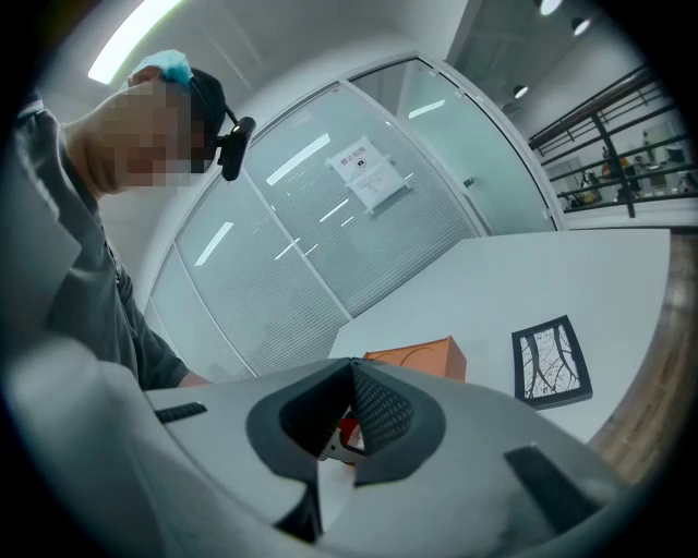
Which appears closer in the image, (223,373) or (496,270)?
(496,270)

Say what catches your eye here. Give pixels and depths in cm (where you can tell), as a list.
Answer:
- glass wall [326,218]
- box [420,359]: 29.5 cm

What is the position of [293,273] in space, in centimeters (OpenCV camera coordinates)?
(-38.0, -2.1, 111.7)

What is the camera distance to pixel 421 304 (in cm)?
64.1

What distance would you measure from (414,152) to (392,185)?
1.060ft

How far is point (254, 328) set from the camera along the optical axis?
1212mm

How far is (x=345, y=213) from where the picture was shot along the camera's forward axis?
103.8 centimetres

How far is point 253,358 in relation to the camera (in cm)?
125.7

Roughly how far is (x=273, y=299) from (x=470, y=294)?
1.190m

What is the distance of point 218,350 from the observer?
130.2 centimetres

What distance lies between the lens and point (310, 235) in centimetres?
107.9

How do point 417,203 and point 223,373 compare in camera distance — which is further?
point 223,373

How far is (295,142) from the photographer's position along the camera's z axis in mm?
1001

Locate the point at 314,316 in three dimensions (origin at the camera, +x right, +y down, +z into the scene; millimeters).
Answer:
(-240, 290, 1142)

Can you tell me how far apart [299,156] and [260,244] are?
0.710 meters

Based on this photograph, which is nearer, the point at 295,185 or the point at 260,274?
the point at 295,185

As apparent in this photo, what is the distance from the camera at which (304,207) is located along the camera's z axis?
1.057 m

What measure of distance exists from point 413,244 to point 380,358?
0.827 metres
